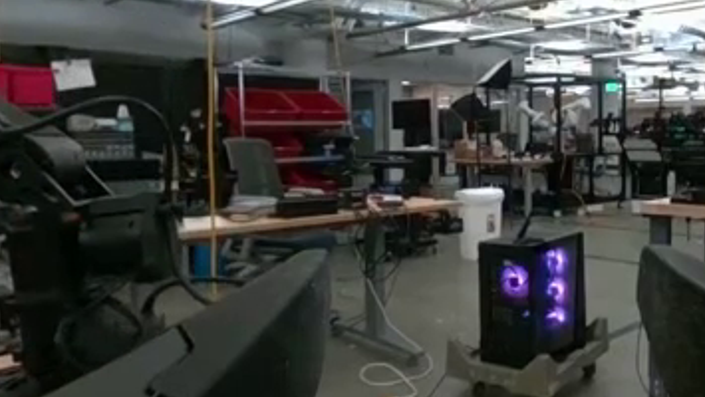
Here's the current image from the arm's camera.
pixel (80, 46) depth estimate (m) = 4.68
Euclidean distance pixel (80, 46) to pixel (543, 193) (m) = 3.50
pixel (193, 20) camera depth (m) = 5.01
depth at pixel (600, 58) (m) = 4.79
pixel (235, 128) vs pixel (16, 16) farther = pixel (16, 16)
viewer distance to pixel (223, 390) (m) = 0.07
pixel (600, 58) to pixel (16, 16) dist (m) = 4.21
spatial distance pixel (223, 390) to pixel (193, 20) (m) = 5.27
